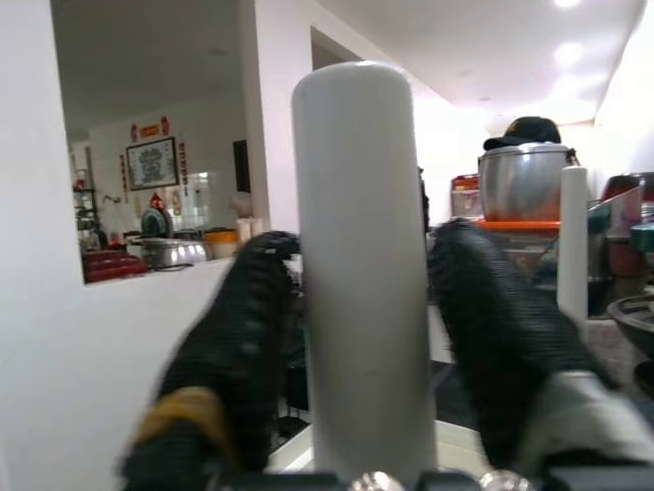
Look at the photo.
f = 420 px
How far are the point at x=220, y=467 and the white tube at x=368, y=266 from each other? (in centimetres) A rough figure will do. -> 8 centimetres.
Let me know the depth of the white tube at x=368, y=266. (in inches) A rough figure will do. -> 3 inches.
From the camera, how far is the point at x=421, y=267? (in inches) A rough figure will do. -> 4 inches.
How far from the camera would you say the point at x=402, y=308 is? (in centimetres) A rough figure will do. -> 9 centimetres.
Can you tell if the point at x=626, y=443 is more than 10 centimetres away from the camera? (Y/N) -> N.
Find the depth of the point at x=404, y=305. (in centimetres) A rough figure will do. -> 9 centimetres.
